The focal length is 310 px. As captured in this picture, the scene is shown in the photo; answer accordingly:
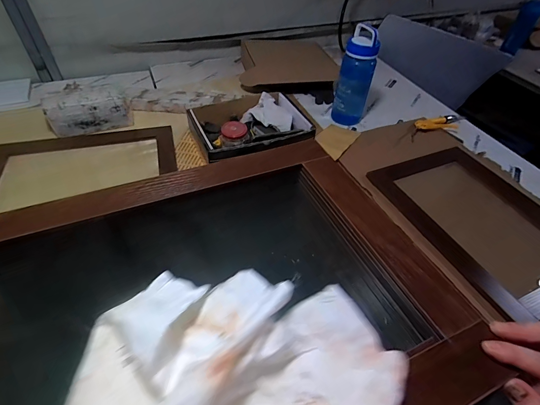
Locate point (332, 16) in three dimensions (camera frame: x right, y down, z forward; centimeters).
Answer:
(28.4, -84.2, 141.4)

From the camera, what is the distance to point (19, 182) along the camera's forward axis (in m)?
0.769

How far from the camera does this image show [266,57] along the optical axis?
119.0cm

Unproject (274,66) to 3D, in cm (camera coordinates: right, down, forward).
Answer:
(1.6, -51.3, 118.1)

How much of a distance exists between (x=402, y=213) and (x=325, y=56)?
0.805m

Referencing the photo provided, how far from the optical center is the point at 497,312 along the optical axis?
2.002ft

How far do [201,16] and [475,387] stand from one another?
1.409 metres

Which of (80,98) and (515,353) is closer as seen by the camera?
(515,353)

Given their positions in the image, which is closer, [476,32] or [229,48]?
[229,48]

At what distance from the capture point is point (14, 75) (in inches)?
43.66

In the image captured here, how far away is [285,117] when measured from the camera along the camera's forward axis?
912mm

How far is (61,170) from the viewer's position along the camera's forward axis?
2.680 ft

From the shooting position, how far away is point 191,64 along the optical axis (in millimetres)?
1342

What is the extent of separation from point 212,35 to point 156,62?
25.8 centimetres

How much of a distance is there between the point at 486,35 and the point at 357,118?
4.246 feet

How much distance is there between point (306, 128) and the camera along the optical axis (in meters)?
0.880

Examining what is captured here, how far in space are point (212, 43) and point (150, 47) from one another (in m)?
0.256

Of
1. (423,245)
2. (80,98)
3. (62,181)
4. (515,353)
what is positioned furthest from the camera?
(80,98)

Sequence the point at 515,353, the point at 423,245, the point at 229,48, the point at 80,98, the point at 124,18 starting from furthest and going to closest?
the point at 229,48 > the point at 124,18 > the point at 80,98 > the point at 423,245 > the point at 515,353

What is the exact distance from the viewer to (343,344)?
259mm

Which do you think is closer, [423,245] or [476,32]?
[423,245]

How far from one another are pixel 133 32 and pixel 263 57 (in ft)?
1.634

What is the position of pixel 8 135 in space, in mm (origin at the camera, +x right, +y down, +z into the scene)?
(-815, -209, 975)
